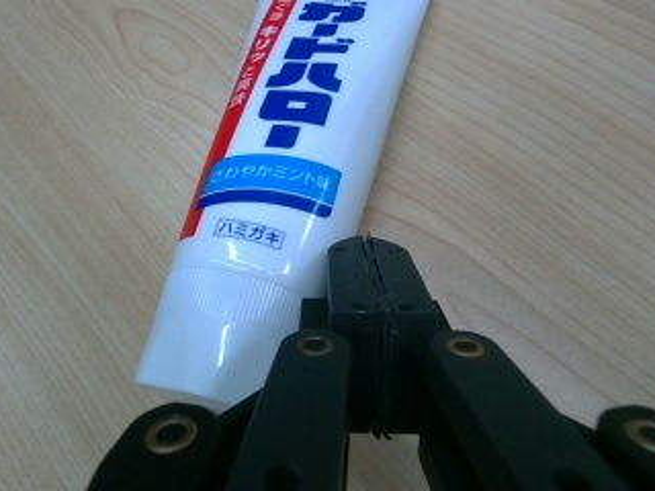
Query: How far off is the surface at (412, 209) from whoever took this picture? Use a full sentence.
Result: From the lens, the surface at (412, 209) is about 0.135 m away.
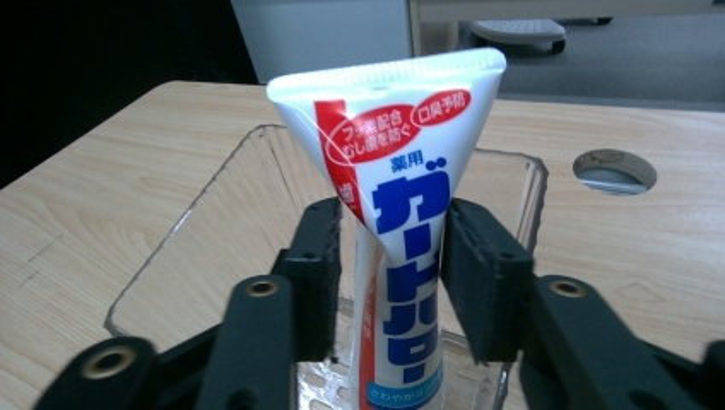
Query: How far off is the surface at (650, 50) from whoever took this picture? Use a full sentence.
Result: From the lens, the surface at (650, 50) is about 1.435 m away.
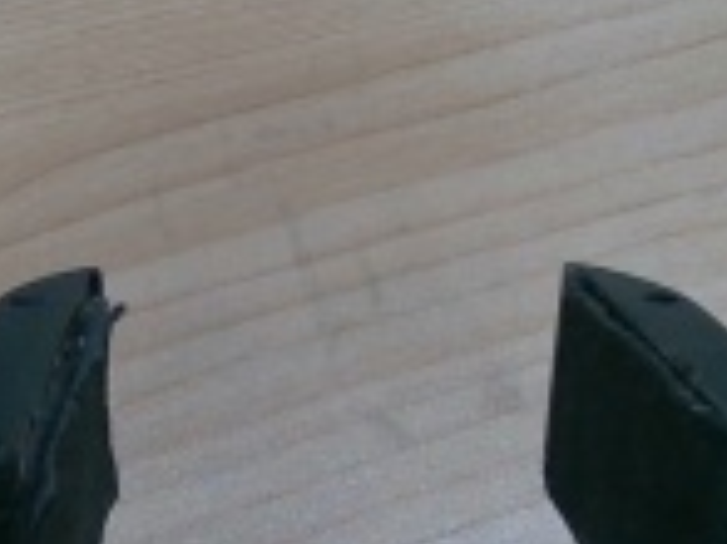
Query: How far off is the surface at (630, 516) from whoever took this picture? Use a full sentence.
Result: From the lens, the surface at (630, 516) is about 0.090 m away.
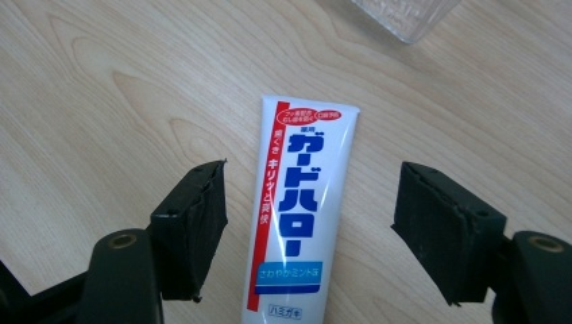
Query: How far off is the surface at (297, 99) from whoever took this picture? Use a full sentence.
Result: From the lens, the surface at (297, 99) is about 0.184 m away.
